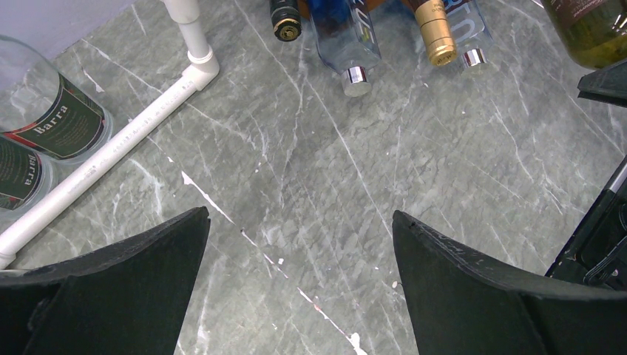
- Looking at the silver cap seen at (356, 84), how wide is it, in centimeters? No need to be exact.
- 3 cm
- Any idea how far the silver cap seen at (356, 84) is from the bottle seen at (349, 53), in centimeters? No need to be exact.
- 4 cm
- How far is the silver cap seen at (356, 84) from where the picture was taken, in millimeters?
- 381 mm
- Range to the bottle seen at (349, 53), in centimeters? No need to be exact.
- 38 cm
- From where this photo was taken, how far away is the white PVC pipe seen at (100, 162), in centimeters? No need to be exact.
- 40 cm
